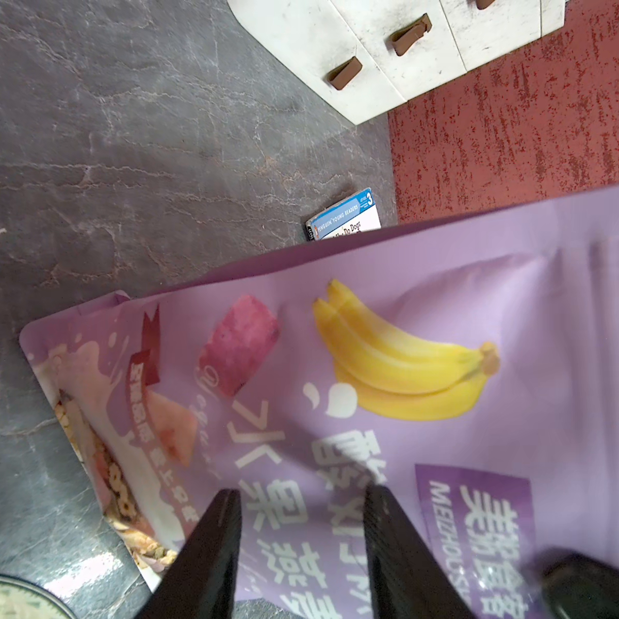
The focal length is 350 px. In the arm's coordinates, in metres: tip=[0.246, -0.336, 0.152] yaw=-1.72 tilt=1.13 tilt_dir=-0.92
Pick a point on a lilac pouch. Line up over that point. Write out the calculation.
Lilac pouch: pixel (542, 364)
Spot straight below the gripper: (275, 499)
Gap right in the picture ~ 0.000 m
Gap up in the picture ~ 0.032 m
Picture right, in the arm's axes = (cos(yaw), sin(yaw)) = (cos(-1.72), sin(-1.72)) = (-0.149, -0.989)
Picture up, in the arm's axes = (-sin(yaw), cos(yaw)) = (0.989, -0.149)
Move = gap right * picture right + gap up * picture up = 0.000 * (-0.149, -0.989) + 0.032 * (0.989, -0.149) = (0.032, -0.005) m
Goal = tip + move = (0.246, -0.336) + (0.032, -0.005) = (0.278, -0.341) m
Distance to move = sqrt(0.032**2 + (-0.005)**2) = 0.032 m
Already lined up (within 0.02 m)? 0.032 >= 0.02, so no
